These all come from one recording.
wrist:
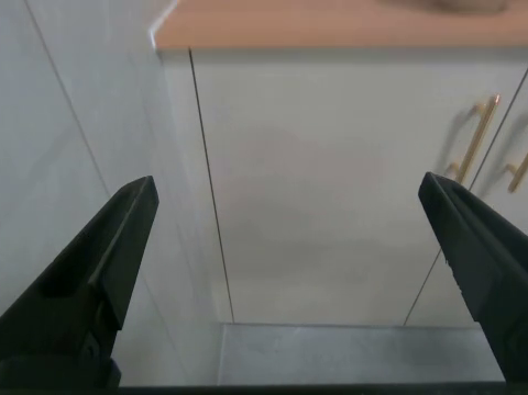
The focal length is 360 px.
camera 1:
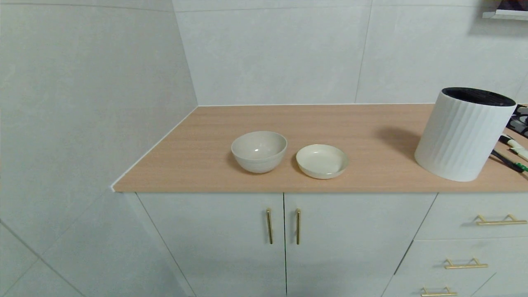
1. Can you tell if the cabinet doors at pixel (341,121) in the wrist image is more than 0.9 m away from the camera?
No
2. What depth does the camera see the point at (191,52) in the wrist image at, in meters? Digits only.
0.378
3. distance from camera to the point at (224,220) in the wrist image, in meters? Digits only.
0.553
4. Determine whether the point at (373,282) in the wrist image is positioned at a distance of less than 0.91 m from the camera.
Yes
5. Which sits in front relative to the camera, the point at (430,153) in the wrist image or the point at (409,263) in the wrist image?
point at (430,153) in the wrist image
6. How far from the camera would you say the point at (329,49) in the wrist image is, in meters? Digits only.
0.369
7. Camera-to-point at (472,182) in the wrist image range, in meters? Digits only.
0.481
